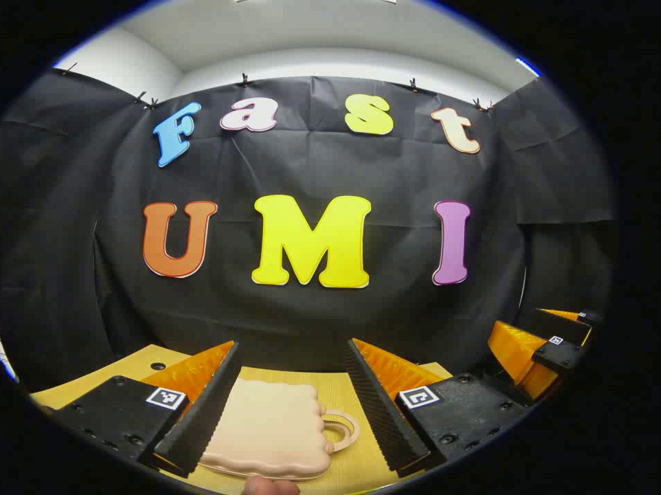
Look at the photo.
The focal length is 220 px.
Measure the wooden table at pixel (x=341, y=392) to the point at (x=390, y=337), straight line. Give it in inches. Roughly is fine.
10 inches
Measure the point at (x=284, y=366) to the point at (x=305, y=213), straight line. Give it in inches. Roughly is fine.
22 inches
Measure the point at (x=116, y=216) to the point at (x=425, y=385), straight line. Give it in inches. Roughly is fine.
39 inches
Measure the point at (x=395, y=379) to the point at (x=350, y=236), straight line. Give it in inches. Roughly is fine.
23 inches
